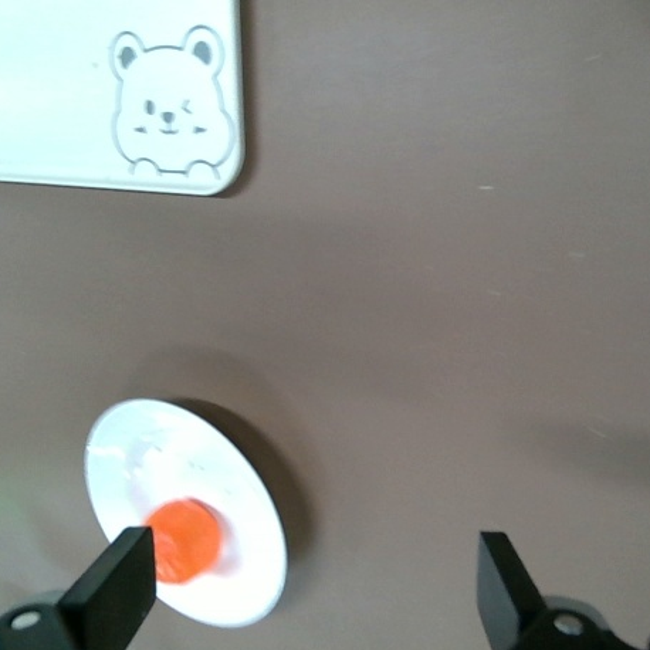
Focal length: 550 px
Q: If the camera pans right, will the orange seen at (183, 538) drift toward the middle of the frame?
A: No
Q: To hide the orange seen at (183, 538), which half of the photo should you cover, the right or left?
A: Left
